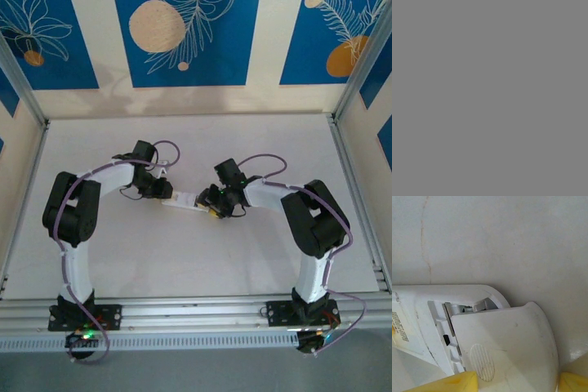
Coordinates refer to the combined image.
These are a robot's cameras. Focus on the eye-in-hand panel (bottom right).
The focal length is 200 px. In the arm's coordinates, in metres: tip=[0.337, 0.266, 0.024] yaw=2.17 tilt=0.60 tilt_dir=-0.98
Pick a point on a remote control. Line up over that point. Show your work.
Remote control: at (412, 316)
Where the gripper would land: (518, 380)
Offset right in the picture ≈ -0.074 m
Offset up in the picture ≈ 0.016 m
Picture right, in the arm's axes = (cos(yaw), sin(yaw)) = (cos(2.17), sin(2.17)) = (-0.564, 0.826)
Picture up, in the arm's axes = (-sin(yaw), cos(yaw)) = (-0.826, -0.564)
Move = offset right * picture right + offset up * picture up = -0.074 * (-0.564, 0.826) + 0.016 * (-0.826, -0.564) = (0.029, -0.070) m
Goal = tip + move = (0.337, 0.266) + (0.029, -0.070) = (0.366, 0.196) m
Length of the move = sqrt(0.029^2 + (-0.070)^2) = 0.076 m
Lined up to begin with (within 0.02 m)? 0.076 >= 0.02, so no
